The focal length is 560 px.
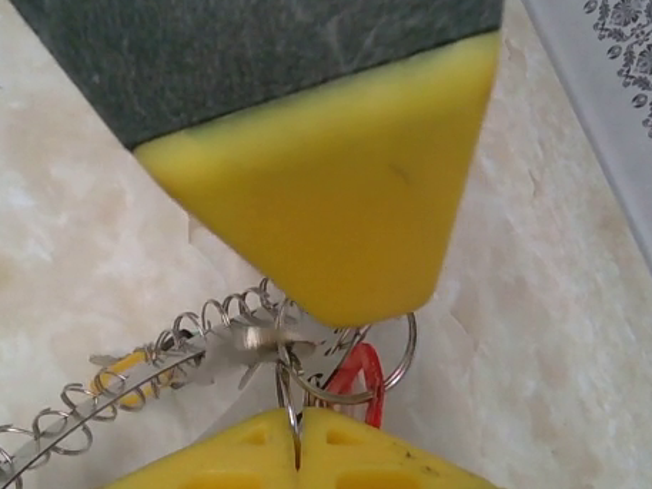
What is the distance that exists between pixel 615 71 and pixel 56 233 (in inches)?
22.29

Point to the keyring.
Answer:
[56,442]

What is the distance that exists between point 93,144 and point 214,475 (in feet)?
0.886

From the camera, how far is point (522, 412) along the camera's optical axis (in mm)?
388

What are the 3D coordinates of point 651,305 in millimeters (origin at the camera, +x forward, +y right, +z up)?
(516, 291, -55)

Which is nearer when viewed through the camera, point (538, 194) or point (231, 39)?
point (231, 39)

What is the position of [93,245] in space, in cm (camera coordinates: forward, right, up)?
(28.1, -11.9, -0.1)

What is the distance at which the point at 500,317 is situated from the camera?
0.412m

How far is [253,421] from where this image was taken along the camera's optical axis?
0.085 meters

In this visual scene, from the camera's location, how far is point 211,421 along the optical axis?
0.279 metres

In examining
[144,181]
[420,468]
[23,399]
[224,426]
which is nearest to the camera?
[420,468]

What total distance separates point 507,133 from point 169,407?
380 mm

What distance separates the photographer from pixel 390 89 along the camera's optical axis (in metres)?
0.048

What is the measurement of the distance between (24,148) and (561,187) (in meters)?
0.439

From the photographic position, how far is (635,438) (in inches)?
17.20

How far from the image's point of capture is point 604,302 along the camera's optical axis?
18.98 inches

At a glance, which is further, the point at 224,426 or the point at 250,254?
the point at 224,426

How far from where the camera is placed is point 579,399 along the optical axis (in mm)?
422
